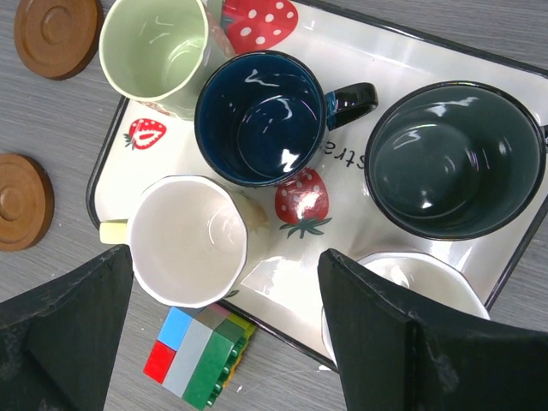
1. How far do I need to slide sideways to line up with the dark blue cup at x=267, y=115 (centimeters)? No need to be exact.
right by 3
2. For alignment with the strawberry-print tray at x=355, y=49, would you move the gripper left or right?
right
3. left/right distance from the fingertips to the light green cup at x=167, y=47
Answer in centimeters. No need to be exact.
left by 5
4. What is the depth gap between the gripper fingertips and the dark blue cup at x=267, y=115, along the approach direction only (centimeters)? No need to be exact. Just the number.
18
5. How far forward must the end effector still travel before its fingertips draw level with the strawberry-print tray at x=355, y=49 (centimeters)? No need to be exact. Just the number.
21
6. What's the approach distance from the fingertips to the light green cup at x=167, y=47 (centimeters)? No need to be exact. Just the number.
23
